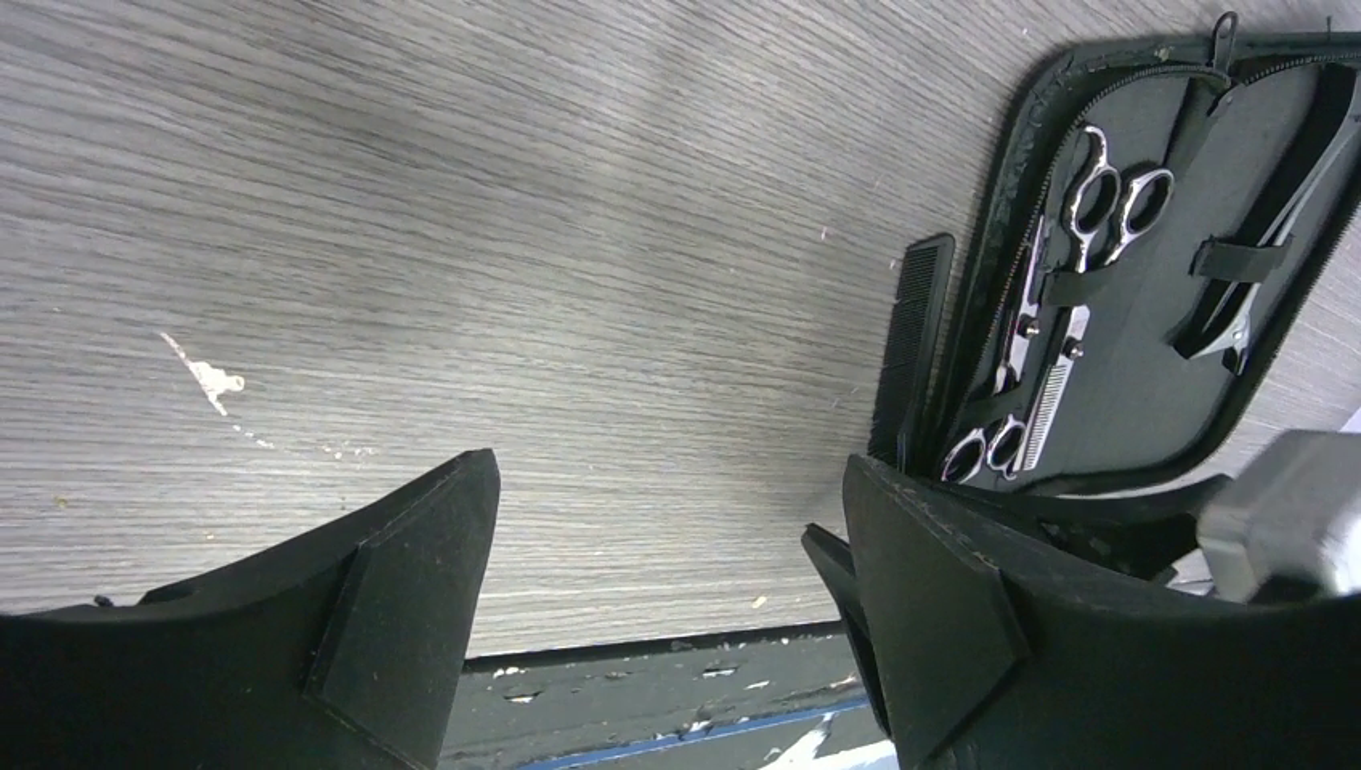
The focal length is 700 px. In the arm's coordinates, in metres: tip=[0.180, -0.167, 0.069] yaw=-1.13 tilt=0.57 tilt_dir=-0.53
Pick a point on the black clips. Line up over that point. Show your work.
Black clips: pixel (1233, 318)
Going straight down, the gripper lands at: (567, 350)
Offset right in the picture ≈ 0.289 m
Offset up in the picture ≈ -0.039 m (as if seen from straight overhead; perspective puts the point's pixel above the landing spot)
Picture right, in the arm's axes = (cos(yaw), sin(yaw)) = (cos(-1.13), sin(-1.13)) = (0.427, -0.904)
Picture up, in the arm's axes = (-sin(yaw), cos(yaw)) = (0.904, 0.427)
Move = offset right × picture right + offset up × picture up = 0.289 × (0.427, -0.904) + (-0.039) × (0.904, 0.427) = (0.088, -0.278) m
Target = tip + move = (0.180, -0.167) + (0.088, -0.278) = (0.268, -0.445) m
Length of the move = √(0.088² + (-0.278)²) = 0.292 m
Lined up to begin with (within 0.02 m)? 0.292 ≥ 0.02, so no
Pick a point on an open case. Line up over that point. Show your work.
Open case: pixel (1124, 401)
Going straight down, the gripper lands at: (567, 350)
Offset right in the picture ≈ 0.275 m
Offset up in the picture ≈ -0.091 m
Picture right, in the arm's axes = (cos(yaw), sin(yaw)) = (cos(-1.13), sin(-1.13)) = (0.427, -0.904)
Picture up, in the arm's axes = (-sin(yaw), cos(yaw)) = (0.904, 0.427)
Move = offset right × picture right + offset up × picture up = 0.275 × (0.427, -0.904) + (-0.091) × (0.904, 0.427) = (0.035, -0.287) m
Target = tip + move = (0.180, -0.167) + (0.035, -0.287) = (0.215, -0.454) m
Length of the move = √(0.035² + (-0.287)²) = 0.289 m
Lined up to begin with (within 0.02 m)? 0.289 ≥ 0.02, so no
